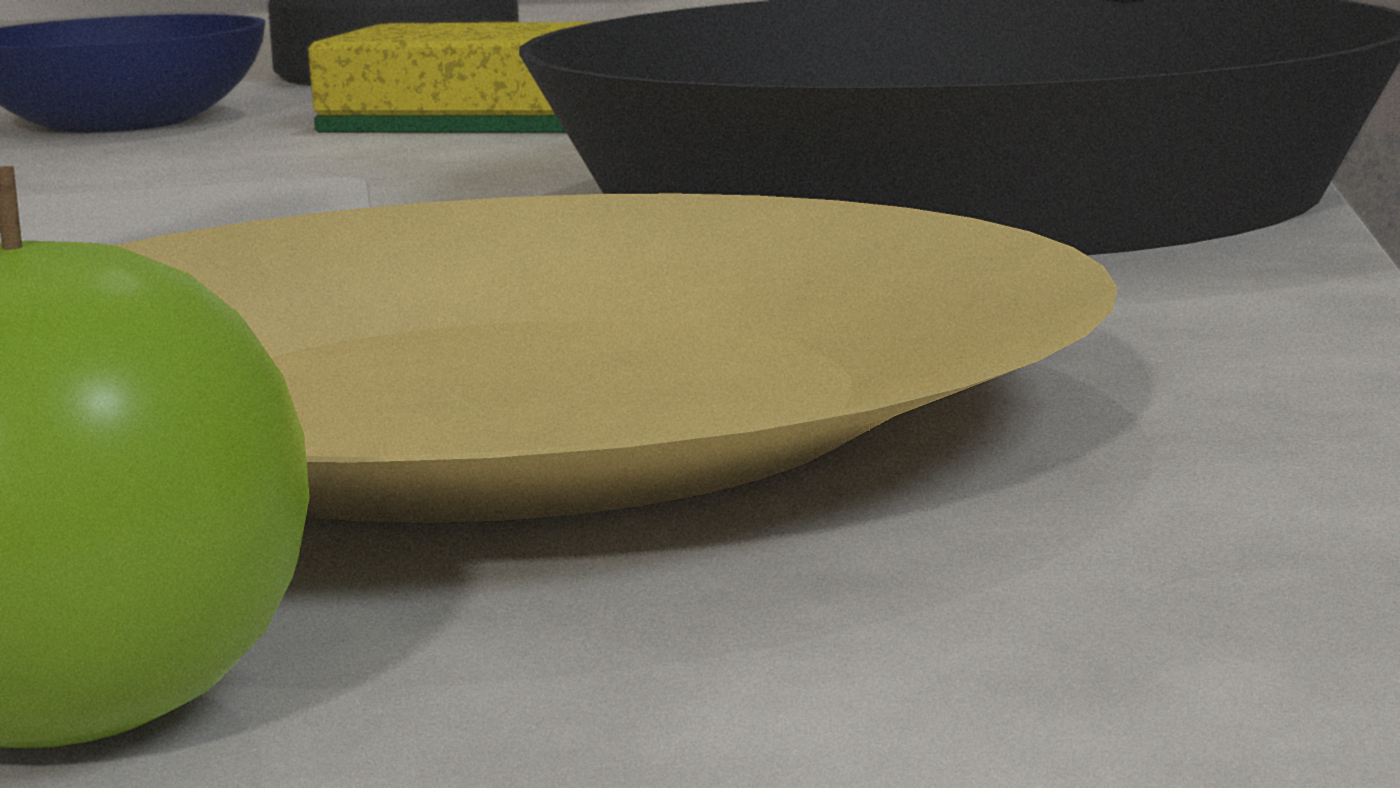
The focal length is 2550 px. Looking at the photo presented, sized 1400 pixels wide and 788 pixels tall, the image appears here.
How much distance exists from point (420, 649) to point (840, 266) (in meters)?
0.20

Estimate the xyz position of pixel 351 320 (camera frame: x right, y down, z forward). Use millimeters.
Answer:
(-73, -15, 534)

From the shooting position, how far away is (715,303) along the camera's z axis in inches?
20.98

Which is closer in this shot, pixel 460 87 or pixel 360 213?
pixel 360 213

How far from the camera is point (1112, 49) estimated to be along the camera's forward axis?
78.2 centimetres

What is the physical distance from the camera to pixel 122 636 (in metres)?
0.30

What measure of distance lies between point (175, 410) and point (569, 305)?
242mm

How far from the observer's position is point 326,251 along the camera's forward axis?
555mm

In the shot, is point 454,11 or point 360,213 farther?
point 454,11

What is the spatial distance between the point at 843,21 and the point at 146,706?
1.710 ft

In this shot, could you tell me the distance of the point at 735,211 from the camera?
1.843 ft

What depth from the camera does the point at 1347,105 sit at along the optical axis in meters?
0.63

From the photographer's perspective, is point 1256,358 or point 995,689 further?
point 1256,358

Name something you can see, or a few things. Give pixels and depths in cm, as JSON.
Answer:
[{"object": "plate", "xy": [620, 338], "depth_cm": 51.8}, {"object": "pan", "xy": [983, 137], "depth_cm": 58.4}]

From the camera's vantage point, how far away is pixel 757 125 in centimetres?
59.7

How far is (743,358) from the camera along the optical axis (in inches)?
19.54

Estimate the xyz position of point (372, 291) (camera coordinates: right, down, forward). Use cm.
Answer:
(-7.0, -2.2, 54.5)

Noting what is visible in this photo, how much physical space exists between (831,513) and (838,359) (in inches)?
3.30
